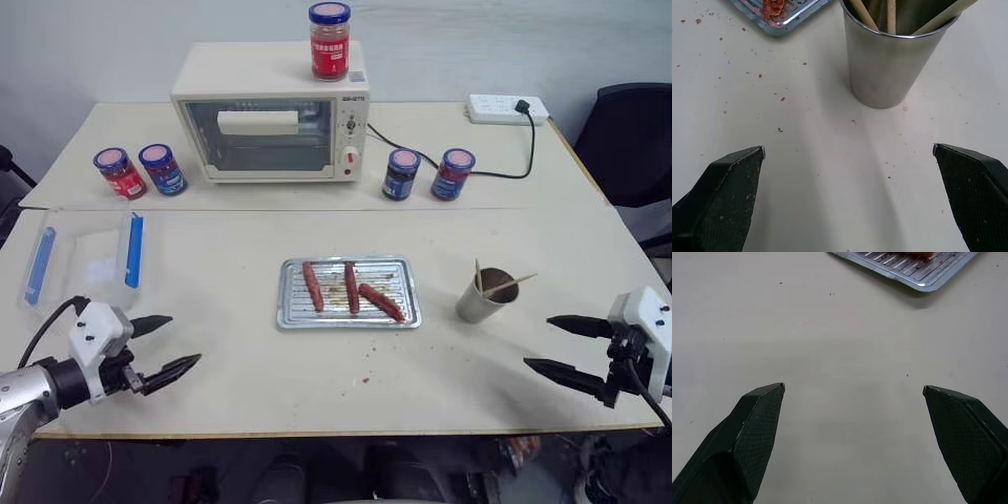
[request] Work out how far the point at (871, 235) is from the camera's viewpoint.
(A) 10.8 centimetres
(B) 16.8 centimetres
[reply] (B) 16.8 centimetres
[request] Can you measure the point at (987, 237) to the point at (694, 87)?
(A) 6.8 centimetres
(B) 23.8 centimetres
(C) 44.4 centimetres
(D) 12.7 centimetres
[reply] (B) 23.8 centimetres
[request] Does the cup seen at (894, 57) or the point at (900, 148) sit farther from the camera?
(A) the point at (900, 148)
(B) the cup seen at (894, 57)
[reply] (A) the point at (900, 148)
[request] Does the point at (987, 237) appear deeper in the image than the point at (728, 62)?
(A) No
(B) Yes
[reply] (A) No
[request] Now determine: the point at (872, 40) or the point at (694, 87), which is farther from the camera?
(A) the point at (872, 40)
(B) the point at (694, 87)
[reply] (B) the point at (694, 87)
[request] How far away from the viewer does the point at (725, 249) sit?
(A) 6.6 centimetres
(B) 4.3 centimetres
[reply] (A) 6.6 centimetres
